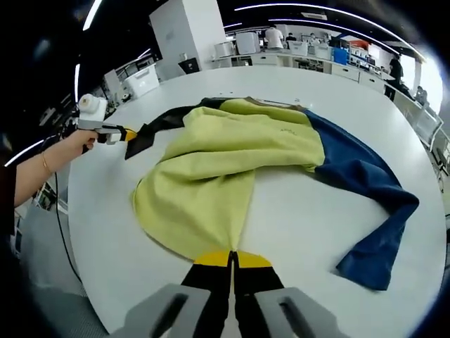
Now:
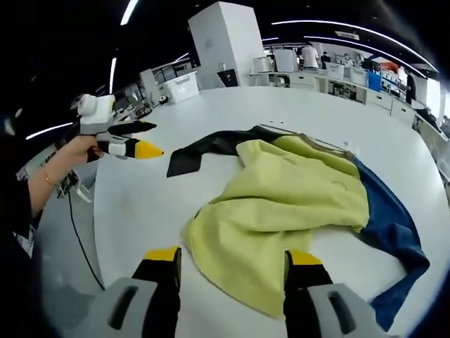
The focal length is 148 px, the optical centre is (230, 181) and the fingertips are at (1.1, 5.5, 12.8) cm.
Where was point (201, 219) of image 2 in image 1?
[146, 182]
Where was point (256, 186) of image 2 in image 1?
[192, 141]
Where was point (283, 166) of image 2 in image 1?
[224, 123]
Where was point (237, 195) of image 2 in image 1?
[175, 154]
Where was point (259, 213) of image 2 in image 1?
[193, 163]
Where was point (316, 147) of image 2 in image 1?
[262, 104]
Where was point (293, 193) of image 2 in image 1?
[229, 141]
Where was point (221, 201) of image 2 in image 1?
[161, 162]
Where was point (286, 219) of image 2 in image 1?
[222, 164]
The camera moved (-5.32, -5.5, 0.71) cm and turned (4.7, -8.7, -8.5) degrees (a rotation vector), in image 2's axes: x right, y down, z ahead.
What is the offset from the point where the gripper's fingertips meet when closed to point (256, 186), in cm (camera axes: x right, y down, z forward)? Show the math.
Match in image 1: (192, 141)
Lens distortion: small
Corrected for the turn = (192, 141) rotated by (-4.7, 8.7, 8.5) degrees = (221, 151)
Disparity in x = 221 - 256 = -35 px
Pixels from centre = 221 - 230 = -9 px
Depth = (focal length × move right - pixels from centre × move ahead) / disparity = (148 × (-5.32) - (-9) × 0.71) / (-35) = (-787.36 - (-6.39)) / (-35) = -780.97 / (-35) = 22.3 cm
Right of the camera = (x - centre x) × depth / focal length = (256 - 230) × 22.3 / 148 = 3.9 cm
Down from the camera = (y - centre y) × depth / focal length = (186 - 181) × 22.3 / 148 = 0.8 cm
Offset = (right, down, depth) - fingertips = (3.9, 0.8, 22.3) - (1.1, 5.5, 12.8) = (2.8, -4.7, 9.5) cm
Between the fingers? no
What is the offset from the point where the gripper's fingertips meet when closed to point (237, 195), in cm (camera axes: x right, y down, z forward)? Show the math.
Match in image 1: (175, 154)
Lens distortion: small
Corrected for the turn = (175, 154) rotated by (-4.7, 8.7, 8.5) degrees = (203, 161)
Disparity in x = 203 - 237 = -34 px
Pixels from centre = 203 - 230 = -27 px
Depth = (focal length × move right - pixels from centre × move ahead) / disparity = (148 × (-5.32) - (-27) × 0.71) / (-34) = (-787.36 - (-19.17)) / (-34) = -768.19 / (-34) = 22.6 cm
Right of the camera = (x - centre x) × depth / focal length = (237 - 230) × 22.6 / 148 = 1.1 cm
Down from the camera = (y - centre y) × depth / focal length = (195 - 181) × 22.6 / 148 = 2.1 cm
Offset = (right, down, depth) - fingertips = (1.1, 2.1, 22.6) - (1.1, 5.5, 12.8) = (0.0, -3.4, 9.8) cm
Between the fingers? no
